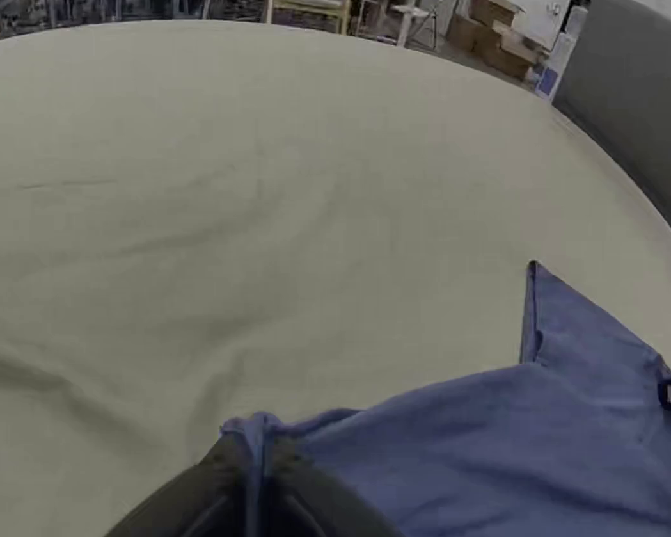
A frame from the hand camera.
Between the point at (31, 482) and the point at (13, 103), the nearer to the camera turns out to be the point at (31, 482).
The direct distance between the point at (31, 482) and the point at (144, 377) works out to 9 centimeters.
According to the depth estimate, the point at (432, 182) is 41 centimeters from the camera.
